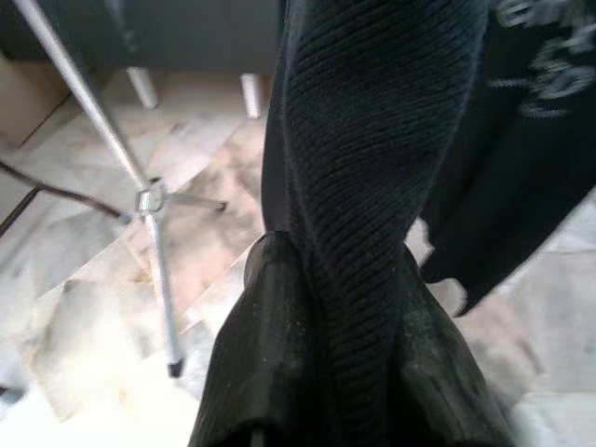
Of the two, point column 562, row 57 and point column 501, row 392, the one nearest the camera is point column 562, row 57.
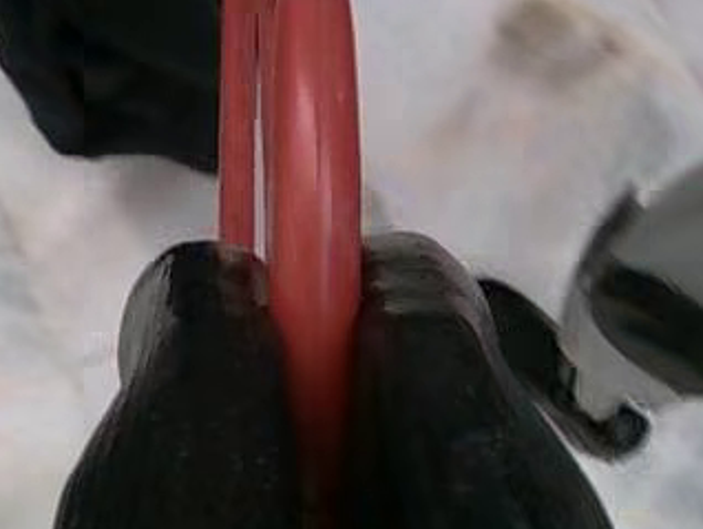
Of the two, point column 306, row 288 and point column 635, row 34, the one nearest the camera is point column 306, row 288.
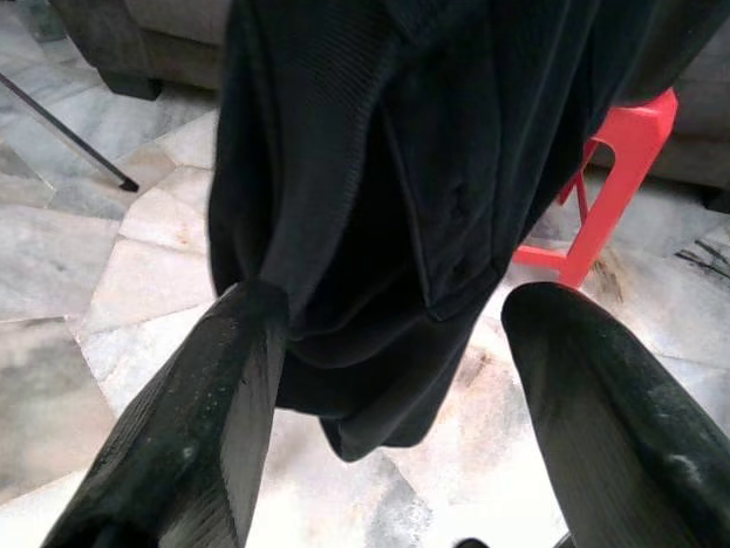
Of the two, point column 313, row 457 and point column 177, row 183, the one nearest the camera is point column 313, row 457.
